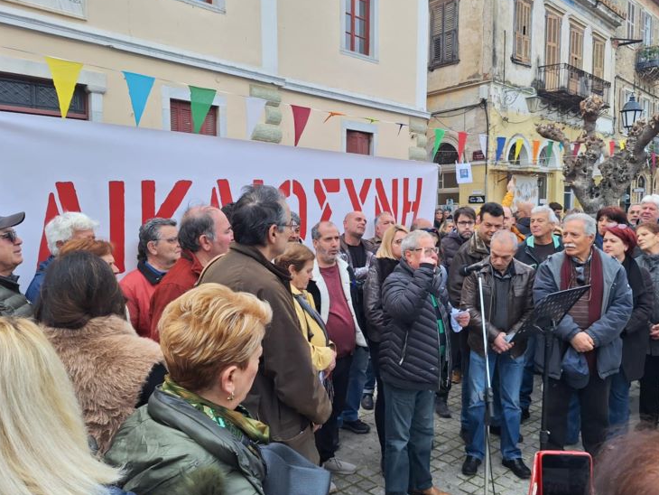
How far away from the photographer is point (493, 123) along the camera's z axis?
15.2 metres

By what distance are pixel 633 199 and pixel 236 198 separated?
22058mm

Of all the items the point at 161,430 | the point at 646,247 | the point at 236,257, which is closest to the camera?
the point at 161,430

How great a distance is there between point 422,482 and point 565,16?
1870cm

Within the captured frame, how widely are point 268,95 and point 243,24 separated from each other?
1.19 m

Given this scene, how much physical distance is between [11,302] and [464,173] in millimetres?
7949

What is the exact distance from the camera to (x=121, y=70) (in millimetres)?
7337

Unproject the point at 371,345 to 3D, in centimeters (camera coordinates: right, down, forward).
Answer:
(33, 77, 395)

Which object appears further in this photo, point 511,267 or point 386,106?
point 386,106

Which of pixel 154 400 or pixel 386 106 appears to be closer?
pixel 154 400

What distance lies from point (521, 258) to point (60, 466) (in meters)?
4.50

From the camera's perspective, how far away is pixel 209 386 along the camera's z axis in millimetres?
1495

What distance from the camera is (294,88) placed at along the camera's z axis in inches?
371

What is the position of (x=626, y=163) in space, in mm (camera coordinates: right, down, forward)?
(6100, -1713, 10070)

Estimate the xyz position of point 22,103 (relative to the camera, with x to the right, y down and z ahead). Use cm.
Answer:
(-386, -181, 664)

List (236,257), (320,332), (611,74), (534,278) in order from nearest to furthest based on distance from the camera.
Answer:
(236,257)
(320,332)
(534,278)
(611,74)

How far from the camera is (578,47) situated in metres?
18.2

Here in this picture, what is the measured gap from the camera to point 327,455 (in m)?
3.54

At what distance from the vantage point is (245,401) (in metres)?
2.22

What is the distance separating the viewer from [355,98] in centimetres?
1040

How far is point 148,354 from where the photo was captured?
177 centimetres

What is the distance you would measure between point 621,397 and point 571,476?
2.94m

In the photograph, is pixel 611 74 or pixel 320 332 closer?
pixel 320 332
